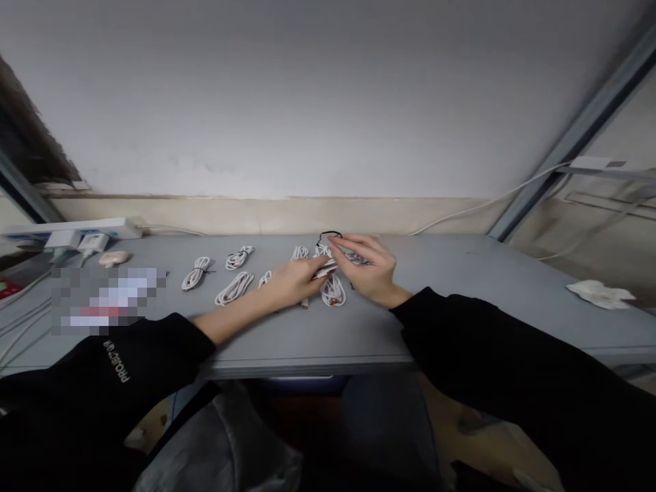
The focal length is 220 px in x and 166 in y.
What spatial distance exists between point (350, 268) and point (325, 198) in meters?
0.31

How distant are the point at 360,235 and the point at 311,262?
0.259 feet

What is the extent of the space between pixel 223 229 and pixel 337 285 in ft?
1.15

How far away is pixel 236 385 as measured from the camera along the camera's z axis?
1.369ft

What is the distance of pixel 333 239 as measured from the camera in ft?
0.91

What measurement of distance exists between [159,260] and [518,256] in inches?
32.33

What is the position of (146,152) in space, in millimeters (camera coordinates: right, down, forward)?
(-377, -259, 402)

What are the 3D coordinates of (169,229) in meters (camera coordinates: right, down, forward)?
(-0.407, -0.057, 0.505)

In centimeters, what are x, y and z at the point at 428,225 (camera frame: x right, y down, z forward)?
(27.2, -7.3, 63.6)

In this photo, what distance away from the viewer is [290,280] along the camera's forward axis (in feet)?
0.90

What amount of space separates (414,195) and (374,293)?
410 millimetres

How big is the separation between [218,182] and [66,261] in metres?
0.37

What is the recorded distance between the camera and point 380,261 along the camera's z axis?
0.865 feet

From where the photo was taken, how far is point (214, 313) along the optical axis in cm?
23.7

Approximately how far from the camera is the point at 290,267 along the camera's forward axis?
28.2cm

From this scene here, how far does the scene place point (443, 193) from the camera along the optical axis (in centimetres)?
58.4

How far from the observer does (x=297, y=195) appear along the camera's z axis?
503mm

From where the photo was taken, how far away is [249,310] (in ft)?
0.81
